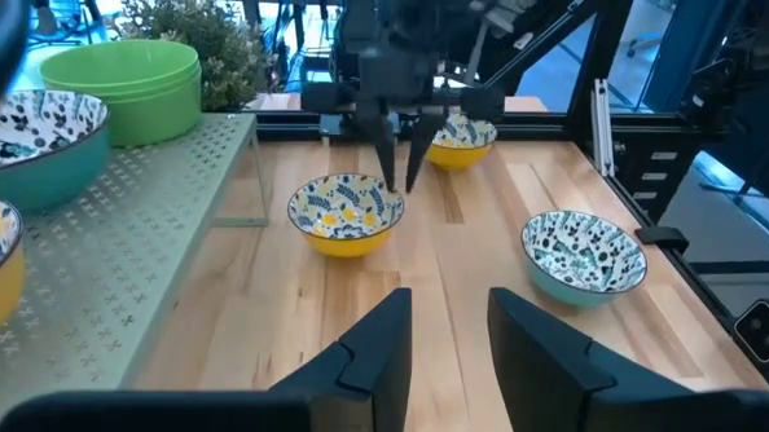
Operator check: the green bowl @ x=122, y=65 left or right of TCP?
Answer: Left.
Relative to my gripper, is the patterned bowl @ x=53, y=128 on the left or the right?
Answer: Left.
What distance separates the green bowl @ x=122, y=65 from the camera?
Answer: 38.7 centimeters.
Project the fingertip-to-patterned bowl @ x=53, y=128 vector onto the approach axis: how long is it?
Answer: 22.7 centimeters.
